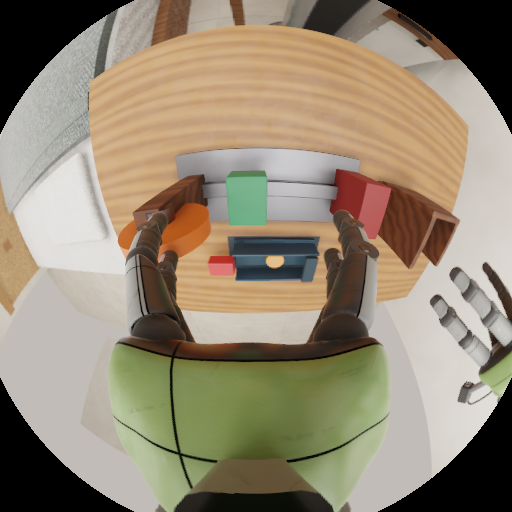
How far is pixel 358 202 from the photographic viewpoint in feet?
0.765

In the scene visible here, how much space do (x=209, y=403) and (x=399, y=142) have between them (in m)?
0.518

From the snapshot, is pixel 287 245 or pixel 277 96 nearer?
pixel 277 96

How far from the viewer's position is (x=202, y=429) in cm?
1.7

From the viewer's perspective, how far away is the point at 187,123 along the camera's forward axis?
25.0 cm

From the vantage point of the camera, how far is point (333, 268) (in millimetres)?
121

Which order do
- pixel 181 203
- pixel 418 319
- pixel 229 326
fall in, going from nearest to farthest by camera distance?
1. pixel 181 203
2. pixel 418 319
3. pixel 229 326

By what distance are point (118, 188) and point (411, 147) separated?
30.20 inches

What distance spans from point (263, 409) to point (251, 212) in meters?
0.254

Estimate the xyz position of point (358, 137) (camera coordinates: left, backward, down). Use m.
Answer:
(-0.221, -0.259, -0.255)

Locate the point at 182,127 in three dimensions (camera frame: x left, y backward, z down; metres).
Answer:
(0.149, -0.254, -0.260)

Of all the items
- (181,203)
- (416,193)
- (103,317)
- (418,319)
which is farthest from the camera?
(103,317)

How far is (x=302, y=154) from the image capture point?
28.4 cm

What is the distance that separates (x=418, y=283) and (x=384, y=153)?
1059mm

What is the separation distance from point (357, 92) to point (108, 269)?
47.26 inches

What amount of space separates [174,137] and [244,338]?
255.5 cm

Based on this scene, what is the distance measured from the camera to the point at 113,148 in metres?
0.252

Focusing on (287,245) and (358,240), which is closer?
(358,240)

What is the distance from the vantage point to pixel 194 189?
0.857ft

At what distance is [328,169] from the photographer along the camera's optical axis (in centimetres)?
29.9

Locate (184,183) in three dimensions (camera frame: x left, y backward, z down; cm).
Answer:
(11.8, -24.7, -11.9)

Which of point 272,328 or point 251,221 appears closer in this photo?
point 251,221

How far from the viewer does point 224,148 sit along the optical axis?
0.950 ft
